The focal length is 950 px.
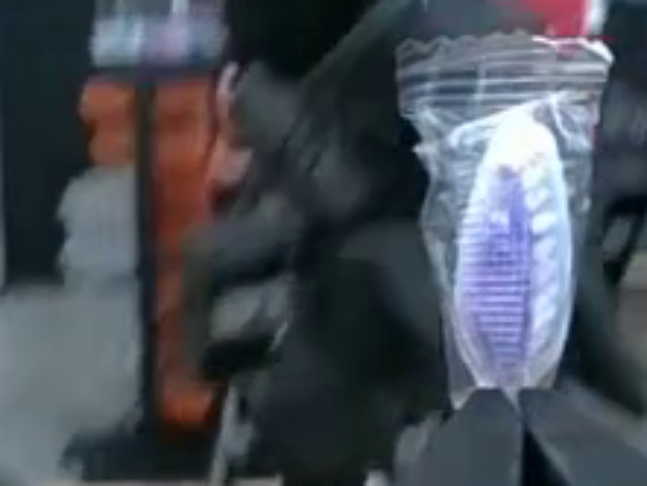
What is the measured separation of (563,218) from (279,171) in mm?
239

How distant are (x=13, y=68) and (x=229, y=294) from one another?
422.7 cm

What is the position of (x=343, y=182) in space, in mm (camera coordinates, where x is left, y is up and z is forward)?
(-8, 20, 320)

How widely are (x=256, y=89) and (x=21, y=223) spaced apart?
414.8 cm

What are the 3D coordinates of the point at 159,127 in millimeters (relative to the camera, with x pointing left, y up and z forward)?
(423, 303, 2551)

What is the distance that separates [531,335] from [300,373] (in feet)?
0.656

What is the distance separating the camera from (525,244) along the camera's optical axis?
0.363ft

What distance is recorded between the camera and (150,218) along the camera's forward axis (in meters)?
2.609

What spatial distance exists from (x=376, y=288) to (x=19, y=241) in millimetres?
4262

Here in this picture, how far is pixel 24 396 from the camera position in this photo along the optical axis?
10.973 feet

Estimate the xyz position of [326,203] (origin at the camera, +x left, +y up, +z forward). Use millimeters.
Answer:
(-2, 13, 318)

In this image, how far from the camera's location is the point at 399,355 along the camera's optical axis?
0.288m

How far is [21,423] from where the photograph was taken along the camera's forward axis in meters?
3.123

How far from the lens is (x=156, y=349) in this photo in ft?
8.844

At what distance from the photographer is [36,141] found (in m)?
4.248

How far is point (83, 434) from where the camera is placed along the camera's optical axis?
2.909m

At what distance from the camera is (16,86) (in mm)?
4238
